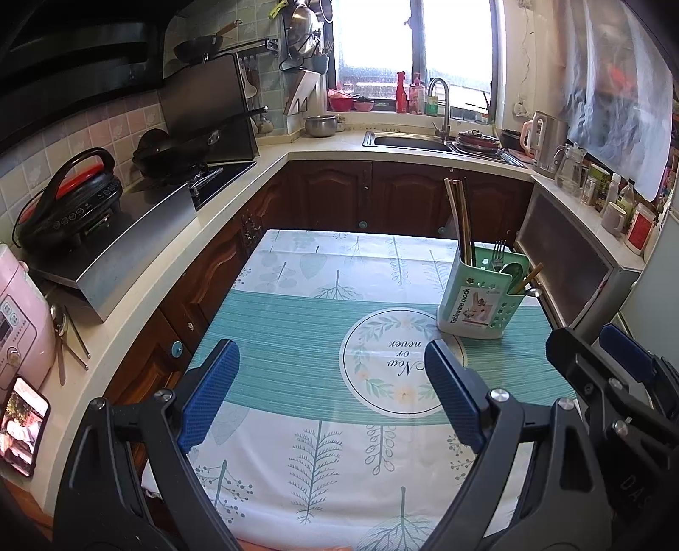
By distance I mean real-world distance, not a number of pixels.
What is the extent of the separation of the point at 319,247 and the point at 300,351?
30.9 centimetres

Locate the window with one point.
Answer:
(413,45)

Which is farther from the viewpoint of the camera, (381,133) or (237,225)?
(381,133)

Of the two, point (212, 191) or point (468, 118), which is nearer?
point (212, 191)

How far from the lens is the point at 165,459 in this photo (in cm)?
4.4

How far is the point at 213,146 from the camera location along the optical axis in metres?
0.731

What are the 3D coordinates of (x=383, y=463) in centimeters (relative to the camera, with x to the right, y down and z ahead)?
(6.4, 25.6, 27.2)

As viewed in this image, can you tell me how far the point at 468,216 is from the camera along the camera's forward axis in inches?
13.63

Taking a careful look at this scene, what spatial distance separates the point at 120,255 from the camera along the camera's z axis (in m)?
0.371

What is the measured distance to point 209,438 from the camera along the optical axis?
0.966ft

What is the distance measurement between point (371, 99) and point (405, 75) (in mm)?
304

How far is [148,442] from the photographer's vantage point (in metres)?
0.048

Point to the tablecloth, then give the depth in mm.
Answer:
[297, 321], 485 mm

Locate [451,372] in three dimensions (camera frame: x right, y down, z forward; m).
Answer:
(0.046, 0.041, 0.091)

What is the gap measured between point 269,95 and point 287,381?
4.031 feet

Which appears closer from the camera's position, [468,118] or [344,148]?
[344,148]

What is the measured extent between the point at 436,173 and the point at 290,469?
3.792 feet

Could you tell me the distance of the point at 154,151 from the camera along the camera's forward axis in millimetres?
624

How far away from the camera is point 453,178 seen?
3.446 feet
